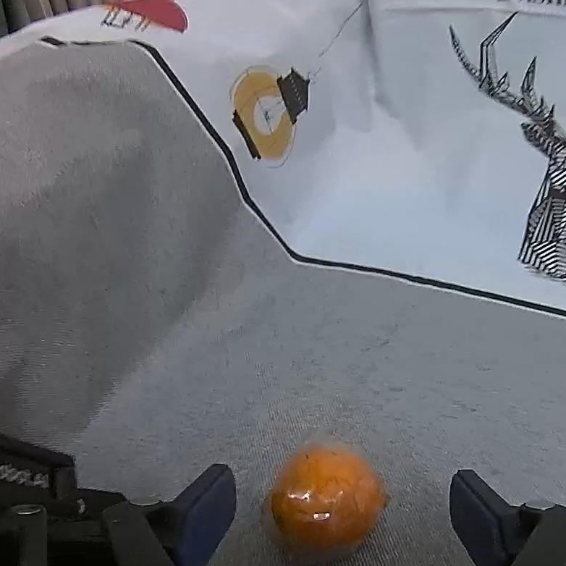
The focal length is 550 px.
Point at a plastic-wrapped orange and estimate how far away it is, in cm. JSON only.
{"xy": [326, 501], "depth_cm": 17.6}
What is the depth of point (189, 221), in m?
0.286
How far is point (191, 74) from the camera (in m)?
0.270
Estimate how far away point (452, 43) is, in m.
0.343
